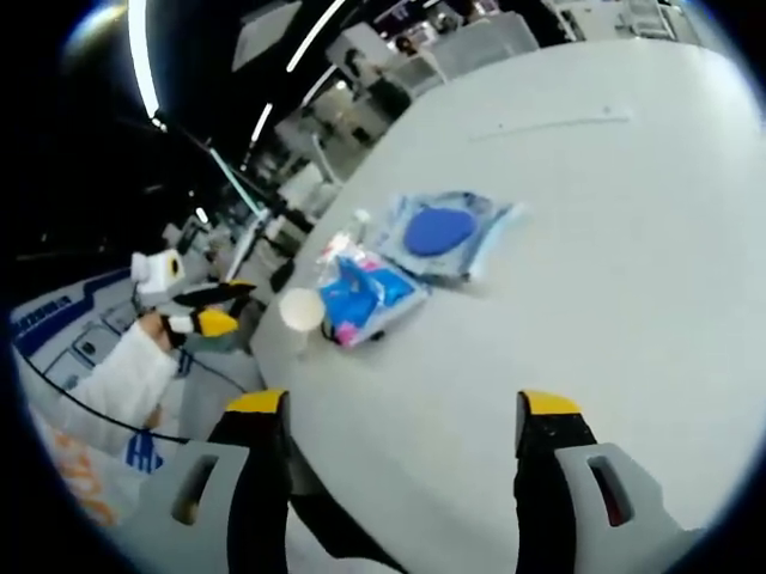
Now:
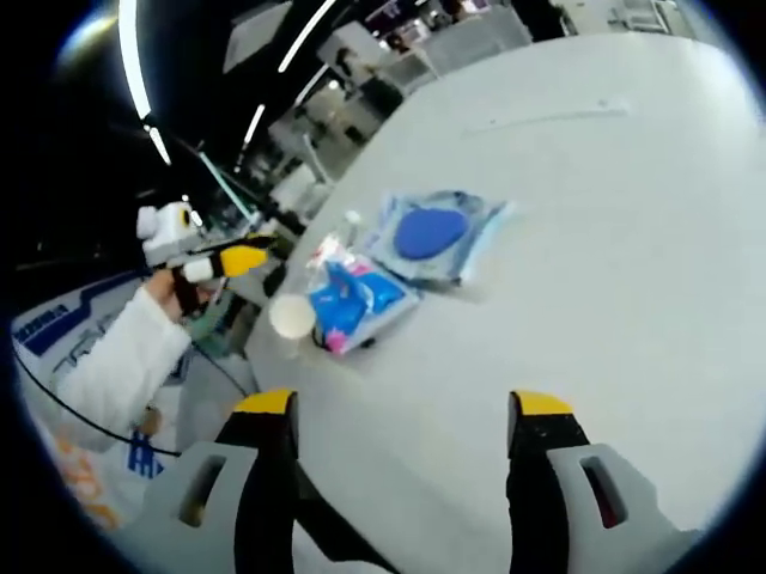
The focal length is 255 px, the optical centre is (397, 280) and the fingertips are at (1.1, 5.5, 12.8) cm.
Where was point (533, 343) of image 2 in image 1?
[538, 341]
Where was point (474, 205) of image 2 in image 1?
[482, 205]
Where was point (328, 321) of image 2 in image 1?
[338, 314]
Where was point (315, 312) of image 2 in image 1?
[325, 306]
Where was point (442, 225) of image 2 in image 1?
[451, 224]
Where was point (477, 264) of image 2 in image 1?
[485, 262]
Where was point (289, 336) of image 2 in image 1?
[298, 328]
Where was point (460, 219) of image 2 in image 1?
[468, 219]
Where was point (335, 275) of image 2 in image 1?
[346, 270]
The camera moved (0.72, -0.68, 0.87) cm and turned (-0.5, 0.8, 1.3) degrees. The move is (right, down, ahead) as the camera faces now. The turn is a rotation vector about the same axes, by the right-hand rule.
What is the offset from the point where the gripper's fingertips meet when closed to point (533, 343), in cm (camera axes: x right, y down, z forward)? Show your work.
Match in image 1: (538, 341)
Lens distortion: too large to triangulate
Depth ≈ 16.5 cm
Right of the camera ≈ 10.0 cm
Down from the camera ≈ 4.7 cm
Offset = (right, down, depth) - fingertips = (10.0, 4.7, 16.5) - (1.1, 5.5, 12.8) = (8.9, -0.8, 3.7) cm
If I closed now, would that point be between the fingertips? no
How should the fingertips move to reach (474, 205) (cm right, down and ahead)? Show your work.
Match in image 1: (482, 205)
Lens distortion: small
Corrected for the turn = (482, 205) rotated by (0.5, -0.8, -1.3) degrees = (477, 201)
Disparity in y = 201 - 205 = -4 px, too small to triangulate
Depth ≈ 27.1 cm
Right of the camera ≈ 8.7 cm
Down from the camera ≈ -8.5 cm
Offset = (right, down, depth) - fingertips = (8.7, -8.5, 27.1) - (1.1, 5.5, 12.8) = (7.6, -14.0, 14.3) cm
If I closed now, would that point be between the fingertips? no
